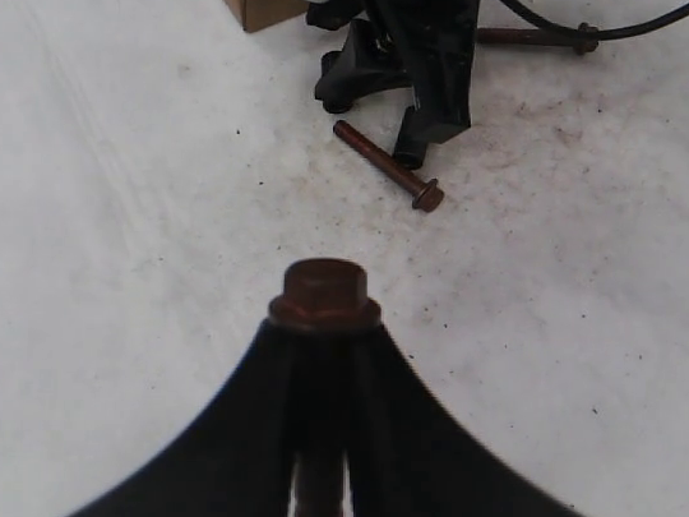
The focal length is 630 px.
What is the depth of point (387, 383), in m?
0.091
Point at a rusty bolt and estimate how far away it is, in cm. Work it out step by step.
Location: (324, 299)
Edges: (325, 259), (325, 332)
Apparent size = 332 - 259 = 73 px
True size: about 1.3 cm
Depth = focal length * true size / apparent size = 630 * 1.3 / 73 = 11.2 cm
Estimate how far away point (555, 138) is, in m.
0.370
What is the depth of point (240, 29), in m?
0.395
